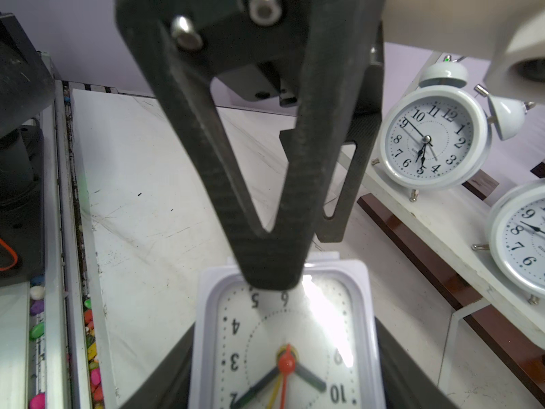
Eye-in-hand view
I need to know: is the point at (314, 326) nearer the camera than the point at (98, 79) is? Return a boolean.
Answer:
True
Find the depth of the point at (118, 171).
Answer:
Depth: 31.7 cm.
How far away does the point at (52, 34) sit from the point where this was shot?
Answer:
About 40.7 cm.
